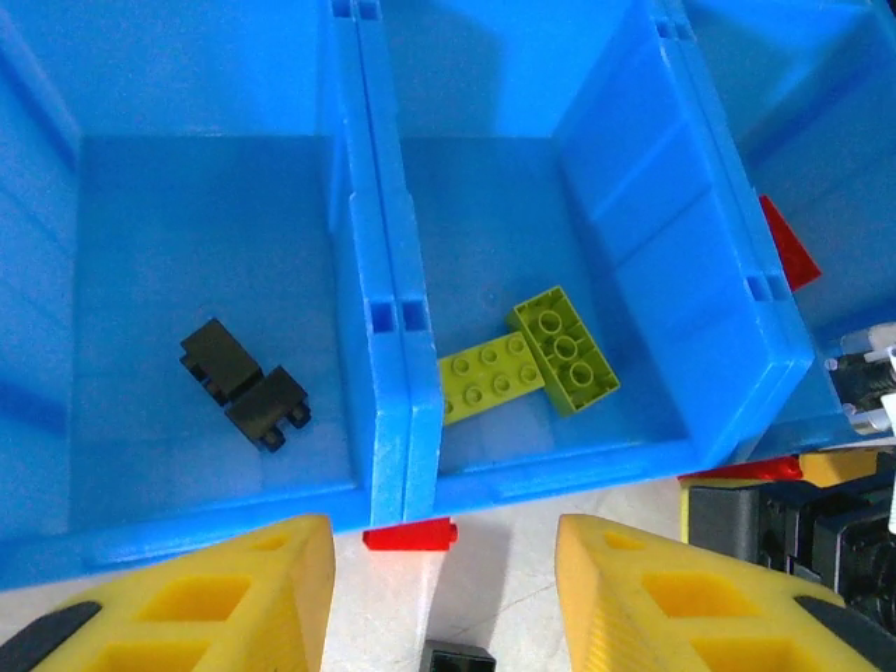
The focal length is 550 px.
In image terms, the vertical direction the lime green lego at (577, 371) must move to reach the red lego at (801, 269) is up.
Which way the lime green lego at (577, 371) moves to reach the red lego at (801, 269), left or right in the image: right.
